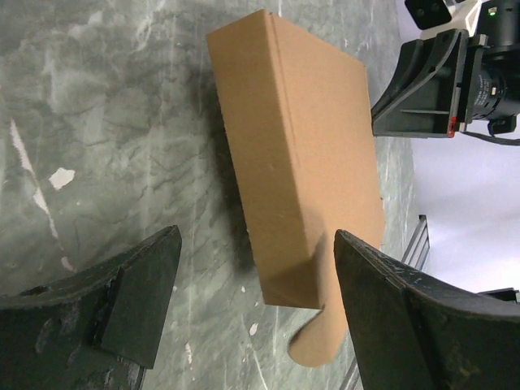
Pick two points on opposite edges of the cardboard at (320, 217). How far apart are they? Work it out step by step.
True size ≈ 15.6 cm
Edge pixels: (277, 16), (345, 331)
Size in pixels = sqrt((345 - 277)^2 + (331 - 16)^2) = 322 px
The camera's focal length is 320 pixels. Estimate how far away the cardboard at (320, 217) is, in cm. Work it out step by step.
Distance = focal length * true size / size in pixels = 320 * 15.6 / 322 = 15.5 cm
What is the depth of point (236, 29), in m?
0.131
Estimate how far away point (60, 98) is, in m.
0.115
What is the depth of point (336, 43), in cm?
32.0
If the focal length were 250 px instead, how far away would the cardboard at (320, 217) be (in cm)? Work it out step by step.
Distance = focal length * true size / size in pixels = 250 * 15.6 / 322 = 12.1 cm
